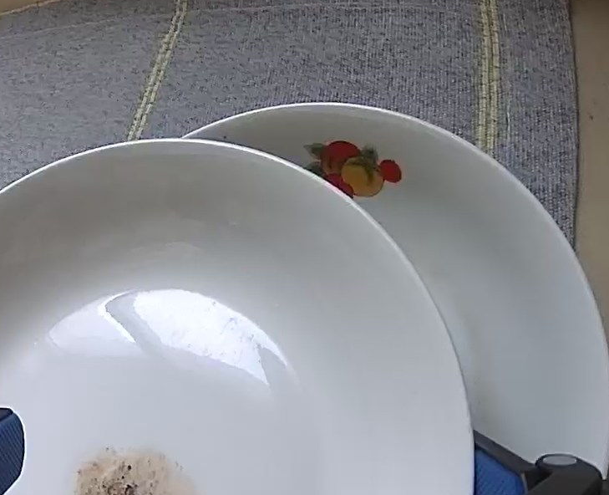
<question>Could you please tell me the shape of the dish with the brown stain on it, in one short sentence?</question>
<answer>The dish is round.</answer>
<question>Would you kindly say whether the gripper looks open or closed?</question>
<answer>It looks open</answer>
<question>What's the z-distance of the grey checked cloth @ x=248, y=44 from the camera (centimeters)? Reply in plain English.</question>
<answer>About 26.0 cm from the camera.</answer>
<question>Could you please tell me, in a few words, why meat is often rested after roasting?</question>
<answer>To keep it juicy</answer>
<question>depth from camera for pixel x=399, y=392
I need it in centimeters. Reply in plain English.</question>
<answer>Pixel x=399, y=392 sits about 12.7 cm away.</answer>
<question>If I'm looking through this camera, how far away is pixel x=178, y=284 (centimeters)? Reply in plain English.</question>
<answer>Looks like 16.5 cm.</answer>
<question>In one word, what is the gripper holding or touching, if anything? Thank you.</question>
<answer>Plate</answer>
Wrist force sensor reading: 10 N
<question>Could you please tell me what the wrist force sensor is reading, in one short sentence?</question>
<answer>The wrist force sensor is reading 10 N.</answer>
